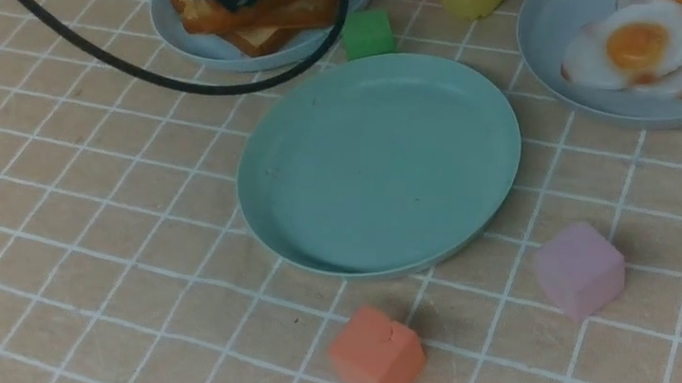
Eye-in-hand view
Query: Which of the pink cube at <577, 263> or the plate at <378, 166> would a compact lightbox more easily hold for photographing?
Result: the pink cube
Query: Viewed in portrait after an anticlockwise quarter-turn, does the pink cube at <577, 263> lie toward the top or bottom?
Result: top
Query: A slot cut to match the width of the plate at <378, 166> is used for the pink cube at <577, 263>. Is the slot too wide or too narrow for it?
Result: too wide
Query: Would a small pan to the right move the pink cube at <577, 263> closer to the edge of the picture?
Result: no
